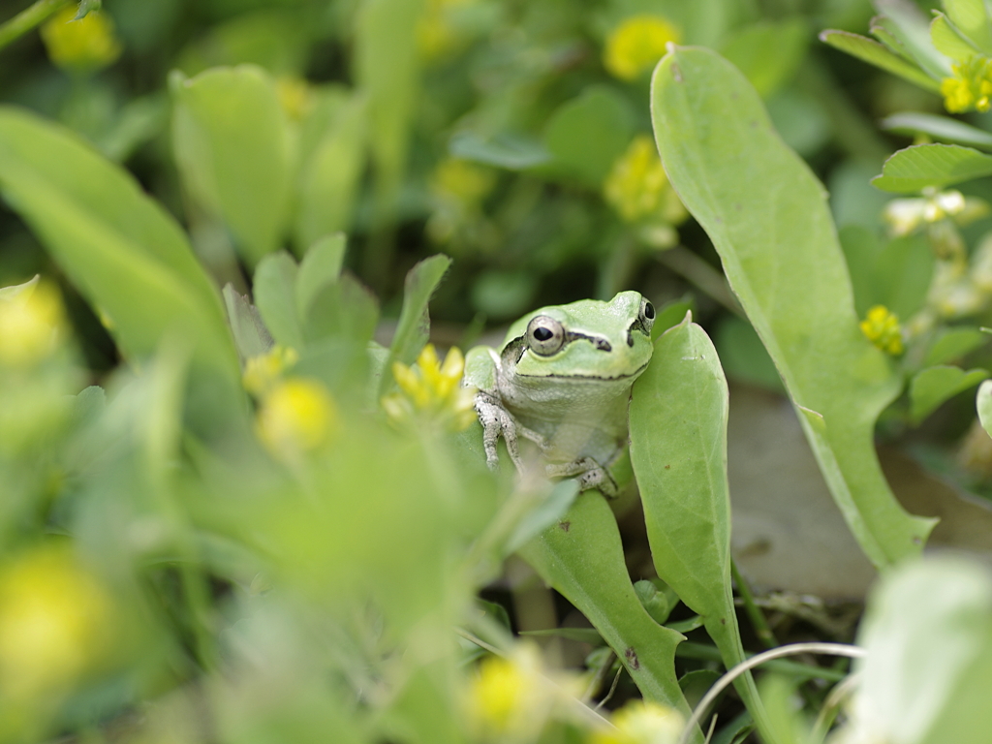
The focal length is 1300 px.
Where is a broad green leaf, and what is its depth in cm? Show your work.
Pixel: (787, 279)
Edges: (684, 48), (906, 552)
Size in pixels = sqrt((906 - 684)^2 + (552 - 48)^2) = 551 px
Actual size: about 4.5 cm
Depth = focal length * actual size / size in pixels = 1300 * 4.5 / 551 = 10.6 cm
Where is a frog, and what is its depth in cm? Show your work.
Pixel: (566, 386)
Edges: (496, 469), (635, 293)
Size in pixels = sqrt((635 - 496)^2 + (469 - 293)^2) = 224 px
Actual size: about 1.9 cm
Depth = focal length * actual size / size in pixels = 1300 * 1.9 / 224 = 11.0 cm
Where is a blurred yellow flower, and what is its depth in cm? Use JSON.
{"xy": [431, 390], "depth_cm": 8.9}
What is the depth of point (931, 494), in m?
0.115
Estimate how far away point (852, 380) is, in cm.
10.8
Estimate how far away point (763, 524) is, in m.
0.115
